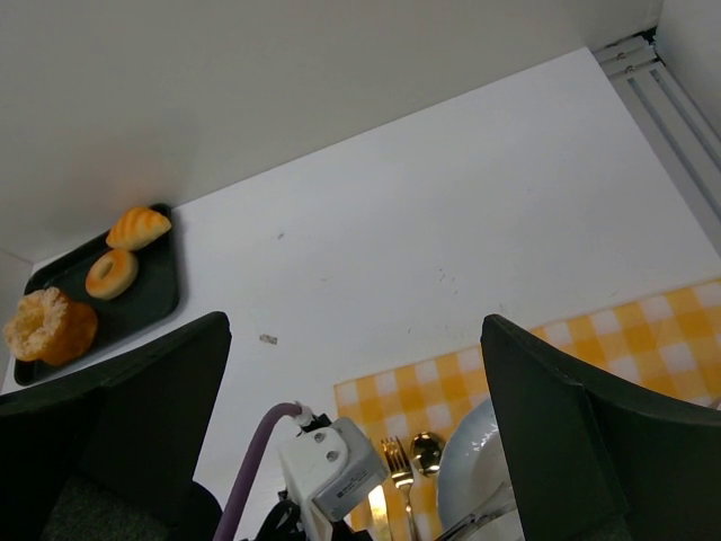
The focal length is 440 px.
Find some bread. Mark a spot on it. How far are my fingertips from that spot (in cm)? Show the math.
Where the fingertips would meet: at (353, 324), depth ≈ 14.9 cm
Bread: at (141, 224), depth ≈ 74.3 cm
Ahead = object depth − fingertip depth = 74.3 − 14.9 = 59.4 cm
Right of the fingertips ≈ -38.1 cm
Down from the fingertips ≈ -9.0 cm
Straight-line distance = √(ahead² + right² + down²) = √(59.4² + (-38.1)² + (-9.0)²) = 71.1 cm
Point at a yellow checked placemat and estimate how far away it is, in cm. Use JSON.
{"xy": [659, 340], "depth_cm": 44.2}
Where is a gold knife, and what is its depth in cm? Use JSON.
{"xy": [376, 512], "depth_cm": 47.6}
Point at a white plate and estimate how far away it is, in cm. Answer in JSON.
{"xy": [474, 468], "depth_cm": 44.0}
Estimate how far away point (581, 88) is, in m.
0.620
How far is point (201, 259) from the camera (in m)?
0.737
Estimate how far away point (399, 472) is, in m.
0.483
